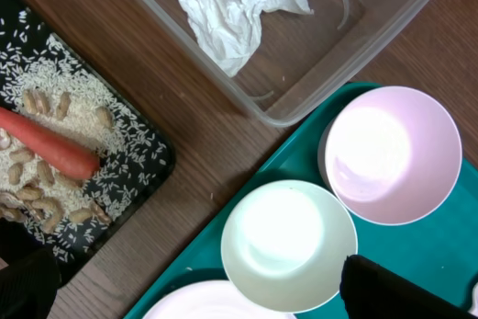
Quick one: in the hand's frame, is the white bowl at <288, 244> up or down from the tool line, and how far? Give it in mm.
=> down: 133 mm
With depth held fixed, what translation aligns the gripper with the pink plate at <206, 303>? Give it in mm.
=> right: 6 mm, down: 194 mm
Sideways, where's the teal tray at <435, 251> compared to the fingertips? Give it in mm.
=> right: 243 mm
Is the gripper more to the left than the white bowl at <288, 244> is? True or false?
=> true
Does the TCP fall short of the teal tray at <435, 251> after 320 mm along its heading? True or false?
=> false
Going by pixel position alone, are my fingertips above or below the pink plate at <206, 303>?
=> above
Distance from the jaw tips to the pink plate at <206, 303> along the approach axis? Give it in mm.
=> roughly 139 mm
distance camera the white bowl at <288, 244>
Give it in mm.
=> roughly 296 mm
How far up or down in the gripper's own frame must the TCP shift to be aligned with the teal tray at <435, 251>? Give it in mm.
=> down: 147 mm
